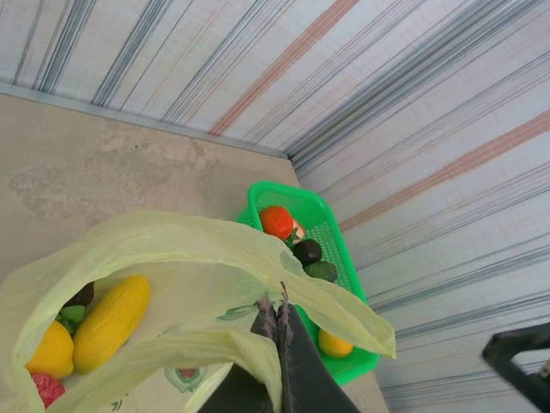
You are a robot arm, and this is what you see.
### Someone named the side of the long yellow plastic fruit near (115,317) that the green fruit near (321,270) is on and got it wrong. Which side did they name, left or right?
left

### Starting from the centre of the picture, which direction leads toward the long yellow plastic fruit near (115,317), right or left?
left

### After turning the image a quarter turn counterclockwise, would the red plastic fruit near (50,387) sit below or above the green fruit near (321,270)?
below

### Suppose both were swapped for identical balls at the same spots. Which ball would appear larger, the red plastic fruit near (50,387) or the green fruit near (321,270)?
the red plastic fruit

### If I tell someone to run a cable straight from the camera to one object, which needs more cable, the green fruit near (321,270) or the long yellow plastic fruit near (115,317)?
the green fruit

